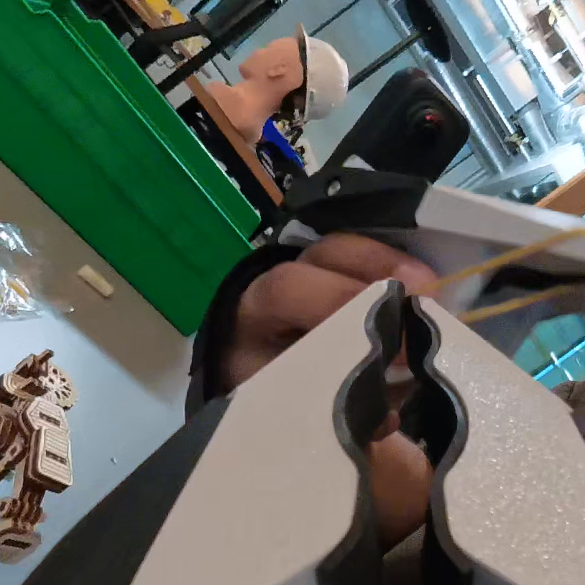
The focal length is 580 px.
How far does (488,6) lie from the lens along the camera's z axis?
4670 mm

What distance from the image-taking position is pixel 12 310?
35.8 cm

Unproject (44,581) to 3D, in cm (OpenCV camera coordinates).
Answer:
(-2.8, 3.4, 7.2)

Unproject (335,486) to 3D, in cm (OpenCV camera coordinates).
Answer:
(0.6, 2.7, 7.8)

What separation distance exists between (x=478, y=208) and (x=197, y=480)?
4.29 inches

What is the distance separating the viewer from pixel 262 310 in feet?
0.681

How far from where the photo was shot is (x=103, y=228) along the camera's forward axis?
1.677 feet

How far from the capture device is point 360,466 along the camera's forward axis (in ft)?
0.276

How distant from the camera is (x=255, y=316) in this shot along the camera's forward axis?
21.1 cm

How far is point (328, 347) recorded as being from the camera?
0.360 ft

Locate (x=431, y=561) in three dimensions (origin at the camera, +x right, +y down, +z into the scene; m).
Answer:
(0.019, 0.037, 0.074)

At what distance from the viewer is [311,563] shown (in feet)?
0.220

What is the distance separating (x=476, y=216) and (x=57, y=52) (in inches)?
15.39

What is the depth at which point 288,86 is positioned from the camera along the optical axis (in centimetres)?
177.5
